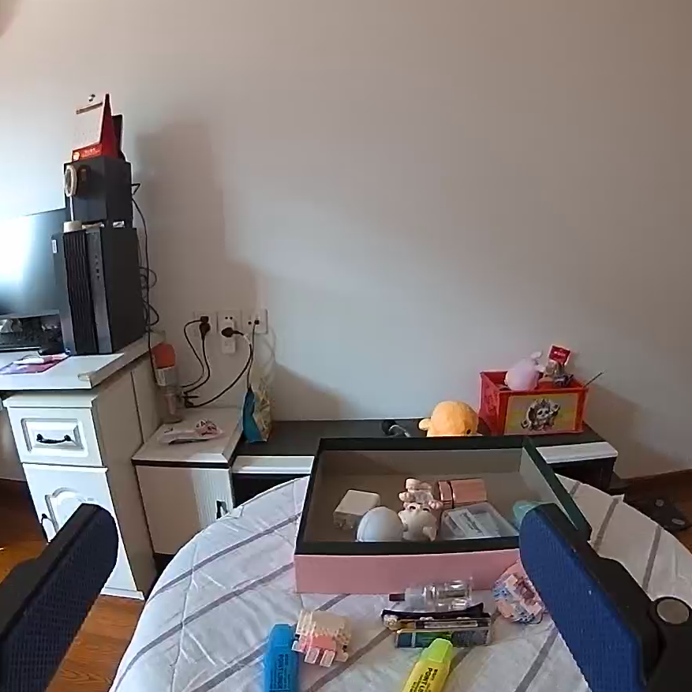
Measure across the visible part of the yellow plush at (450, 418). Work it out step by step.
Physical span ≈ 16.0 cm
Edge pixels: (424, 418), (477, 418)
Span in pixels = 477 - 424 = 53 px
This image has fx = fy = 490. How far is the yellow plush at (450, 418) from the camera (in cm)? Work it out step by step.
Distance = focal length · physical span / span in pixels = 490 · 16.0 / 53 = 147.9 cm
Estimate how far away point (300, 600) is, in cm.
40.4
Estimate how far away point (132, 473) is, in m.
1.33
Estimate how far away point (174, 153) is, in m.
1.50
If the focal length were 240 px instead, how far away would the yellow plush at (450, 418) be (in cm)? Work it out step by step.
Distance = focal length · physical span / span in pixels = 240 · 16.0 / 53 = 72.5 cm
